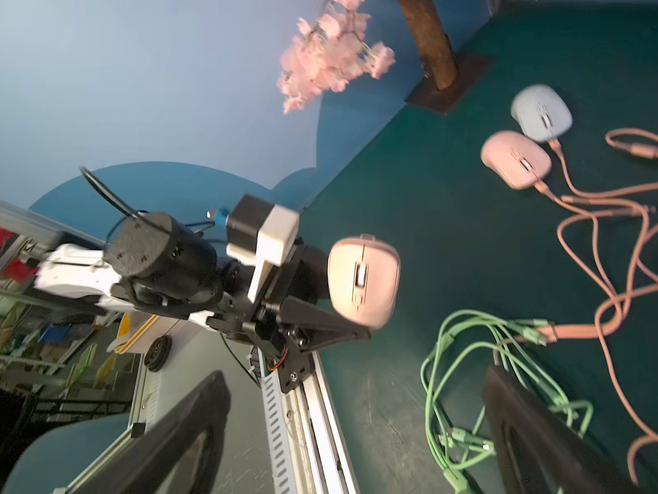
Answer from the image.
What's the z-distance of the spot at pixel (205, 245) from the camera in centimeters? Format: JSON
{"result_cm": 25.8}
Quick one: depth of the pink mouse near (364, 280) in centimeters? Format: JSON
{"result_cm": 20.5}
Ranking the spot at pixel (575, 344) and the spot at pixel (548, 213) by distance from the camera, which comes out farther? Format: JSON
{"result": "spot at pixel (548, 213)"}
What is the distance between the camera and the spot at pixel (502, 136) in centimeters? Format: JSON
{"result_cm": 39.5}
